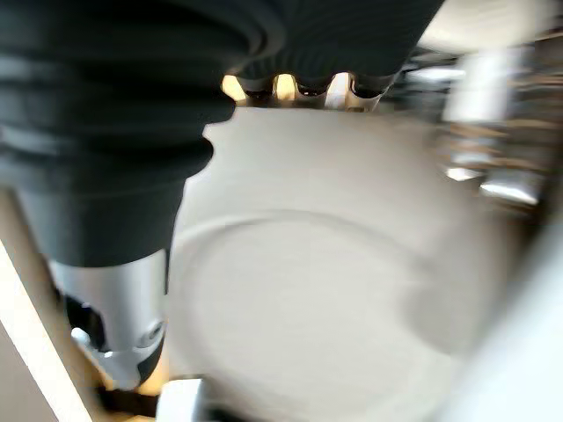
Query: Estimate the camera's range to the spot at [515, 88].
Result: The camera is separated from the spot at [515, 88] by 9.5 centimetres.
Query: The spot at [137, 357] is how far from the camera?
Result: From the viewpoint of this photo, the spot at [137, 357] is 8.0 centimetres away.
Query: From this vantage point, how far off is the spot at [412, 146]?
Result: The distance from the camera to the spot at [412, 146] is 10.2 centimetres.
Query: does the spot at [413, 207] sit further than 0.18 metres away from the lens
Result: no
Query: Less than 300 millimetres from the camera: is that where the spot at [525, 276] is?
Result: yes
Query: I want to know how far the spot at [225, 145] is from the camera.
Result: The camera sees the spot at [225, 145] at a depth of 10.6 centimetres.
